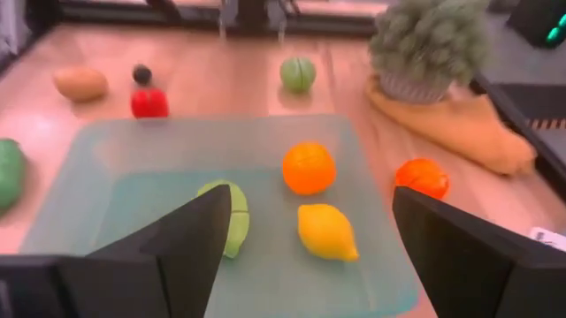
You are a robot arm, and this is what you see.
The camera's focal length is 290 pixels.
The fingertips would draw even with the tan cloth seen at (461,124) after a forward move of 0.262 metres.
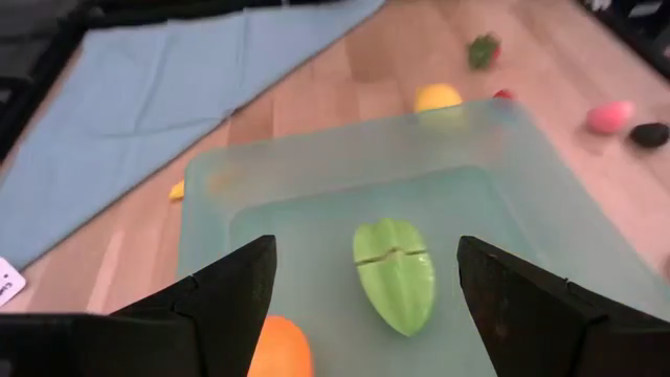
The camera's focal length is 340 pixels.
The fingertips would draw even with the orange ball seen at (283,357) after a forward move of 0.044 metres.
